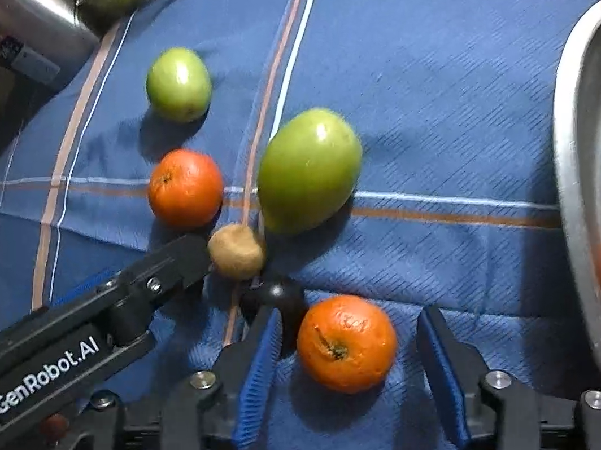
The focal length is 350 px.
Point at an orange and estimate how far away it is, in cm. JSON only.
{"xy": [345, 338], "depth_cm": 11.2}
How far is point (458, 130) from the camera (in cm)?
13.9
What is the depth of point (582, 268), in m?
0.088
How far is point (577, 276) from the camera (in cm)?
8.9
